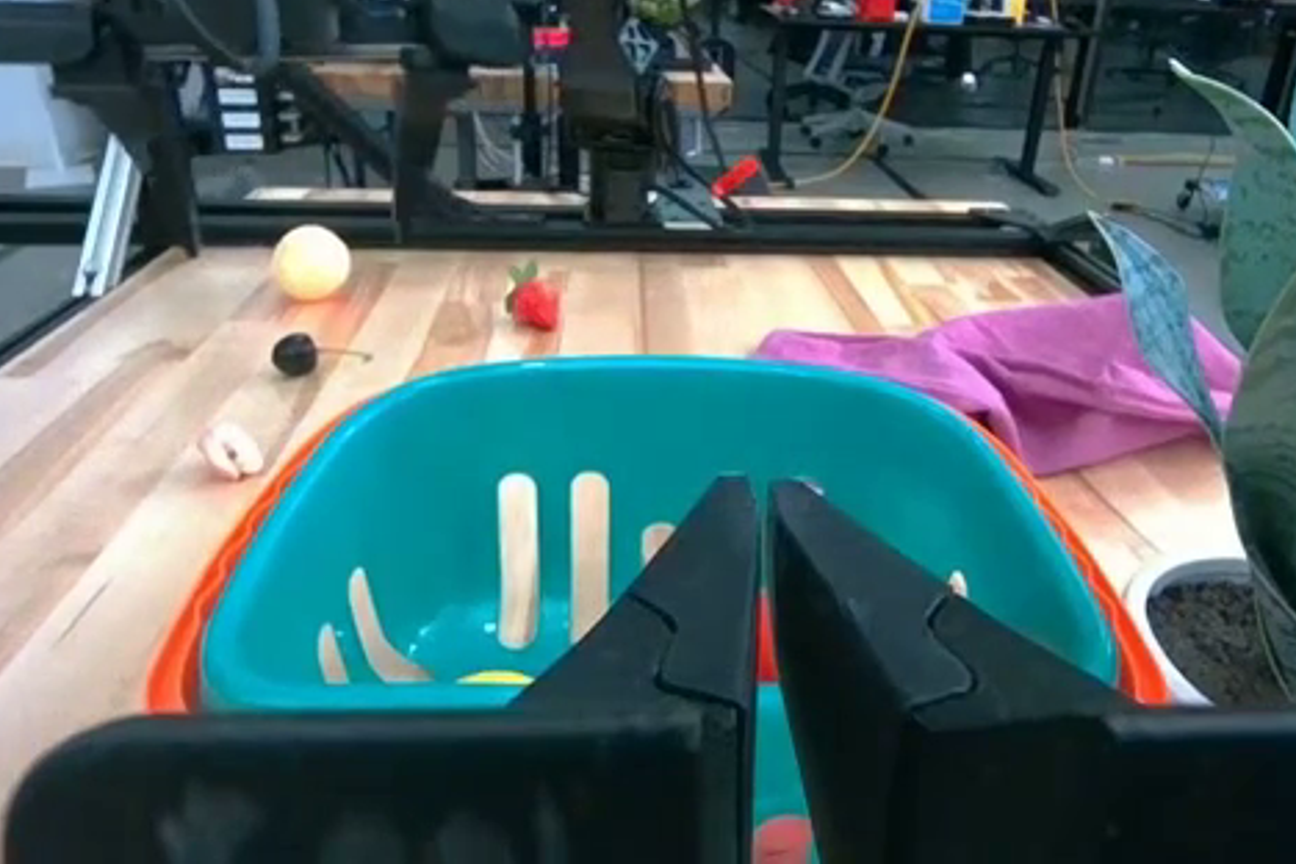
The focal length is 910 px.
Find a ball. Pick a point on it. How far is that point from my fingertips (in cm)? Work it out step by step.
Where the fingertips would meet: at (781, 519), depth ≈ 10.9 cm
Ball: at (308, 264), depth ≈ 61.6 cm
Forward = object depth - fingertip depth = 61.6 - 10.9 = 50.7 cm
Right of the fingertips ≈ -27.3 cm
Down from the fingertips ≈ -8.7 cm
Total distance = √(forward² + right² + down²) = √(50.7² + (-27.3)² + (-8.7)²) = 58.2 cm
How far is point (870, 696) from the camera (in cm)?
6.7
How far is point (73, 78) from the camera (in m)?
0.333
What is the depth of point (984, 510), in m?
0.291
